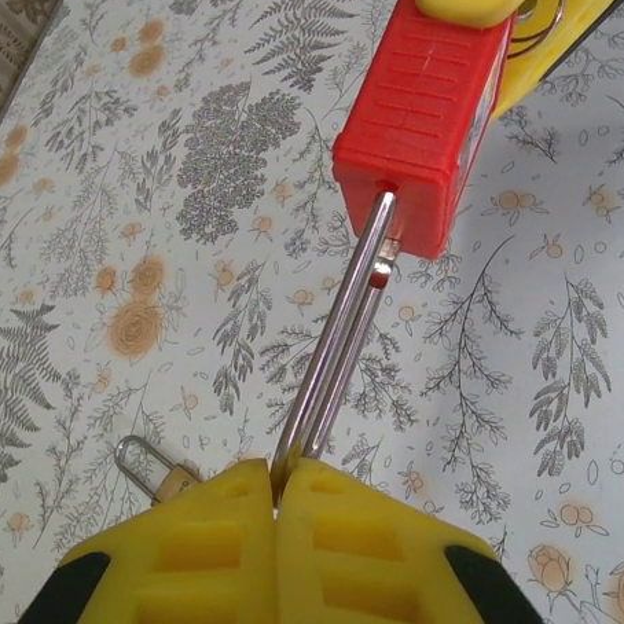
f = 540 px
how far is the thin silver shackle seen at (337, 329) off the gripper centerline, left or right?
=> right by 10 millimetres
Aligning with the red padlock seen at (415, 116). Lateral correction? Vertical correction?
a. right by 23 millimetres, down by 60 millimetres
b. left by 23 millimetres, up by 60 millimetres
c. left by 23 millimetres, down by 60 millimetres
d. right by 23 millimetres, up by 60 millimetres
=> d. right by 23 millimetres, up by 60 millimetres
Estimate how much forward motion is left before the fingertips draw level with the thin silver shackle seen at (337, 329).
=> 8 millimetres
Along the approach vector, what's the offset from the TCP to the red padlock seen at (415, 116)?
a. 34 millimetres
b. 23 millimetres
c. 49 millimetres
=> b. 23 millimetres
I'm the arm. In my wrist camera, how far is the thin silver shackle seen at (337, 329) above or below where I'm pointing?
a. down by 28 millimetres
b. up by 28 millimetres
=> b. up by 28 millimetres
